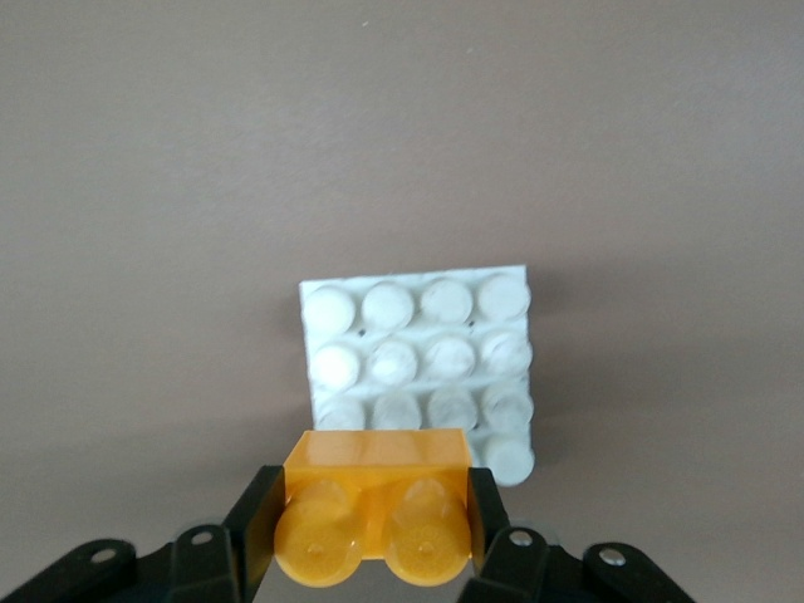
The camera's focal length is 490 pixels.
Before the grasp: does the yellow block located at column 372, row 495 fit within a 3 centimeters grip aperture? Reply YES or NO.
NO
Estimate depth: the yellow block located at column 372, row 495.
roughly 15.0 centimeters
